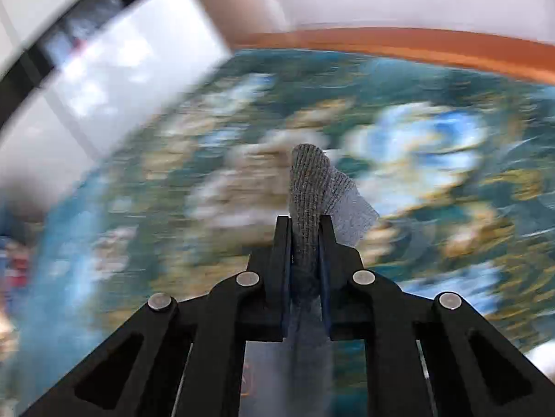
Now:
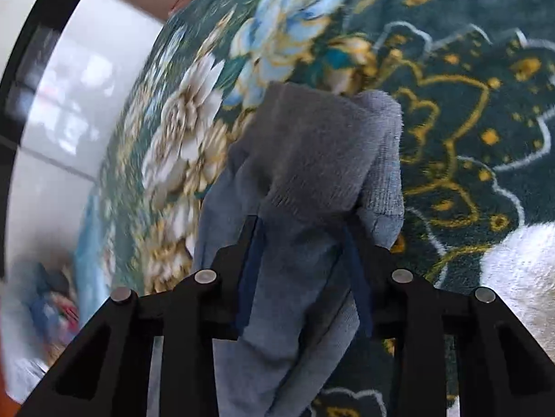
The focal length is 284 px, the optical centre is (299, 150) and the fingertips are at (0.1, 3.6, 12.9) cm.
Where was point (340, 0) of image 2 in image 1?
[474, 164]
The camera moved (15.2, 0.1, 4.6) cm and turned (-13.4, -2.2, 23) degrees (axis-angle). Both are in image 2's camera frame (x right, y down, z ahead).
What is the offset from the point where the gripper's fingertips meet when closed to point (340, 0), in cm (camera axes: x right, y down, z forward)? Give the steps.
In image 1: (474, 164)
Lens distortion: too large to triangulate
Depth ≈ 21.7 cm
Right of the camera ≈ 3.6 cm
Down from the camera ≈ -12.8 cm
Offset = (right, down, depth) - fingertips = (3.6, -12.8, 21.7) - (0.1, 3.6, 12.9) = (3.5, -16.4, 8.8) cm
Between the fingers? no
